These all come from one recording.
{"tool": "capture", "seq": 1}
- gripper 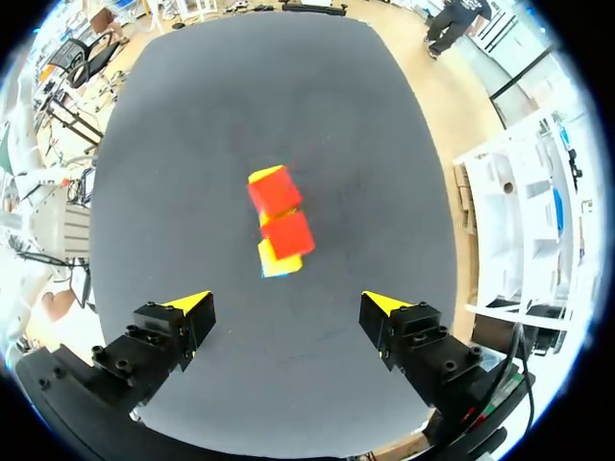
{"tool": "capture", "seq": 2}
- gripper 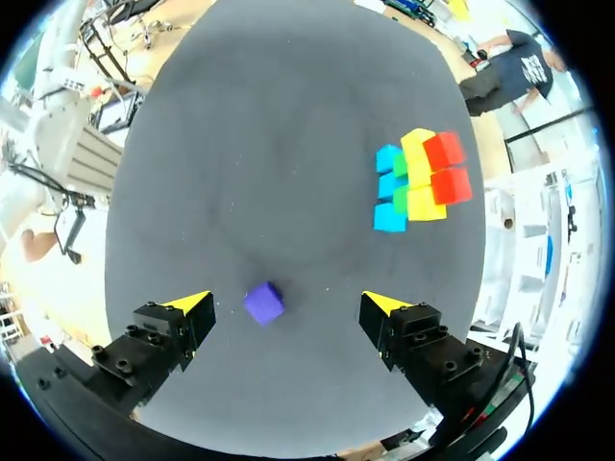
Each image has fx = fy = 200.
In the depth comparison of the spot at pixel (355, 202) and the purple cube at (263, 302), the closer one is the purple cube at (263, 302).
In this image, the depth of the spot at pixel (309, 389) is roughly 22cm.
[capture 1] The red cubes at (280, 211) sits 15cm from the camera.
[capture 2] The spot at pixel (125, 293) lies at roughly 18cm from the camera.
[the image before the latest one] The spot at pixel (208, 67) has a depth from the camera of 29cm.
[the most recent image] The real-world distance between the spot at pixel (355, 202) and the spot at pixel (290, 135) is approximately 11cm.
